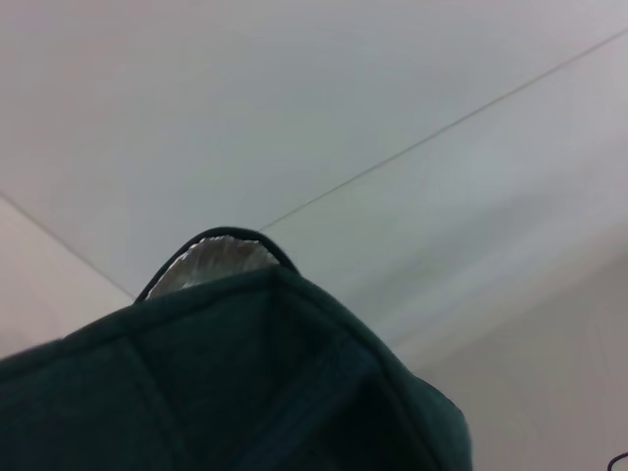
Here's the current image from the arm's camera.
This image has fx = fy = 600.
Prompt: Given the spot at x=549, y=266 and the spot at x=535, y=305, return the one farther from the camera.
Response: The spot at x=535, y=305.

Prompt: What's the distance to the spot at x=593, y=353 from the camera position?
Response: 161.3 centimetres.

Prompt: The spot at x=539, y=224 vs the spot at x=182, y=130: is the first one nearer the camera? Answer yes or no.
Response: No.

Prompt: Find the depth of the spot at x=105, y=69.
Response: 41.7 centimetres.

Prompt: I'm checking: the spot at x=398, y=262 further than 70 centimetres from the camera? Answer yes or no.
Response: Yes.

